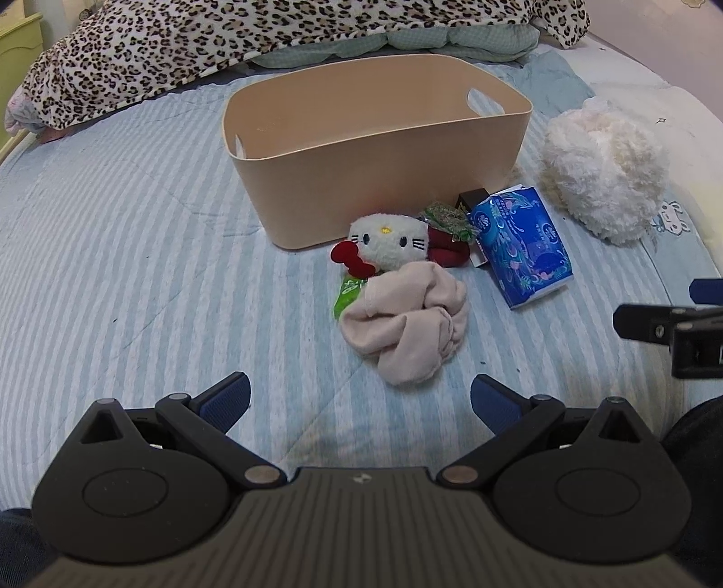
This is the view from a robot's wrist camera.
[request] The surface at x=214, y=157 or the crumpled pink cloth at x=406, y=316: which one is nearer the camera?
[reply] the crumpled pink cloth at x=406, y=316
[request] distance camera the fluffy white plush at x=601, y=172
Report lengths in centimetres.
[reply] 27.1 centimetres
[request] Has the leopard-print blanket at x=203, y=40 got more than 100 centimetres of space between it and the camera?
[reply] no
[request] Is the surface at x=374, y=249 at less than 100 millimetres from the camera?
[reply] no
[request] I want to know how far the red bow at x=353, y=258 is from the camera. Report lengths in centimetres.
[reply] 27.2 centimetres
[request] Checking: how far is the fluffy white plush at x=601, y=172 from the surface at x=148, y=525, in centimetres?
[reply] 40.4 centimetres
